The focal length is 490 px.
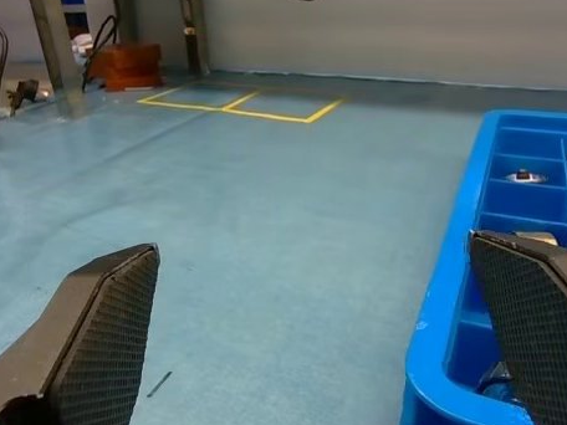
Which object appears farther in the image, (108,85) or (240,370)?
(108,85)

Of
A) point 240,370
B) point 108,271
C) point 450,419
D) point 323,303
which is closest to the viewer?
point 108,271

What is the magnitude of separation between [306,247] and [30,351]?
297 mm

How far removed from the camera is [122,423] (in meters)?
0.083

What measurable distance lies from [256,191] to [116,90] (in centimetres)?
49.6

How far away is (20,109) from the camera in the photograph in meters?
0.739

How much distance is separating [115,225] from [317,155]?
225mm

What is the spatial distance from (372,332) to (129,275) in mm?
211

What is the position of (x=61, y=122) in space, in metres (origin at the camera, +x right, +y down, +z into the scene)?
(-0.313, -0.127, 0.672)

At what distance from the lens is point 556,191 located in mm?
325

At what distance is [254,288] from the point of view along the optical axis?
316 mm

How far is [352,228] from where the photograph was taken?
1.258ft

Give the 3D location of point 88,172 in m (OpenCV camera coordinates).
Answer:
(-0.205, -0.042, 0.505)

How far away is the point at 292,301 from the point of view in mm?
304

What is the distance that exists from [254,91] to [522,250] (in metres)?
0.715

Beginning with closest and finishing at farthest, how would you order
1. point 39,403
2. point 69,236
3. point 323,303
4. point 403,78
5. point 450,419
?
point 39,403, point 450,419, point 323,303, point 69,236, point 403,78

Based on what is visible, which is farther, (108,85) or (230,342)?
(108,85)

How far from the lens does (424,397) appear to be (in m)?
0.158

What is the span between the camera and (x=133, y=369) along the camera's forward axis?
9.0 centimetres

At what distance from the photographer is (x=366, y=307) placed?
29.7 cm

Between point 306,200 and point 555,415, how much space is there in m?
0.351

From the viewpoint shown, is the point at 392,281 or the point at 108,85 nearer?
the point at 392,281

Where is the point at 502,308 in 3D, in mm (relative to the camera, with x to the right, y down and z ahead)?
(43, 19, 97)
